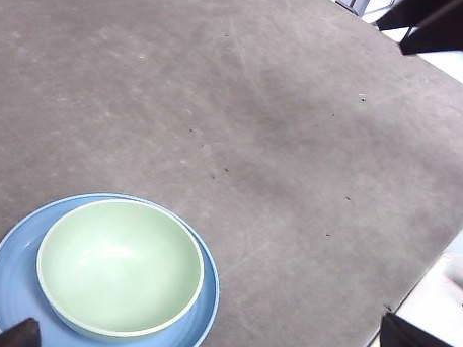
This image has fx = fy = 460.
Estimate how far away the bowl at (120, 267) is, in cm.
39.9
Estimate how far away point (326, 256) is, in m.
0.525
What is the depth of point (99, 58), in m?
0.678
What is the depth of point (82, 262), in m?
0.430
